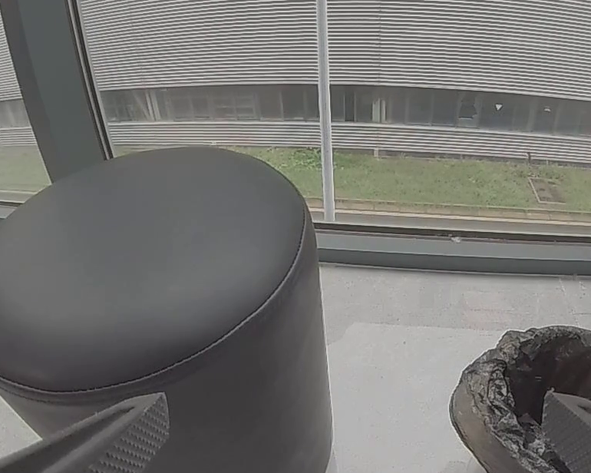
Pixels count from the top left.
From the camera's viewpoint, the closer of the point at (154, 315) and the point at (138, 91) is the point at (154, 315).
Taking the point at (496, 431) as the reference, the point at (269, 114) is farther away by 50.2 cm.
Between the point at (423, 448) and the point at (425, 279), the one that lies farther from the camera is the point at (425, 279).
In this image, the depth of the point at (546, 299) is roughly 78.0 cm.
